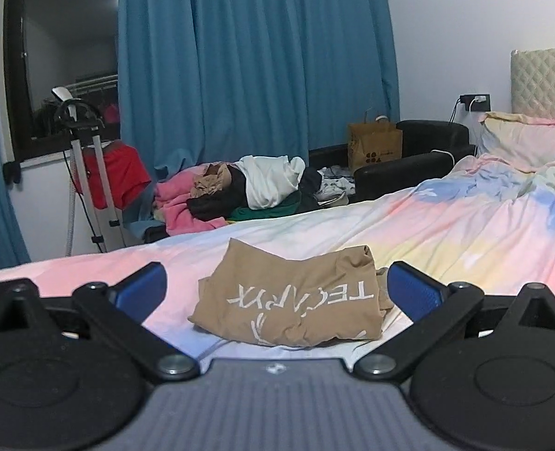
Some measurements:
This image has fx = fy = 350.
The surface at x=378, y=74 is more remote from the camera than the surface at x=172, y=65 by 0.4 meters.
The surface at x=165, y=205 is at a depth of 1.5 meters.
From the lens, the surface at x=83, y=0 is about 1.5 meters away.
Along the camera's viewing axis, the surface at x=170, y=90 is 1.6 meters out.
